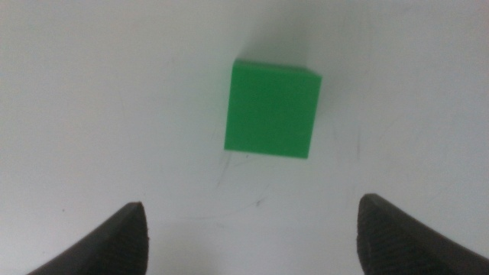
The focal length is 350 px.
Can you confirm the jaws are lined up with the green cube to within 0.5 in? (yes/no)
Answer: No.
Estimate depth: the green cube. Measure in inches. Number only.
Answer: 7.7
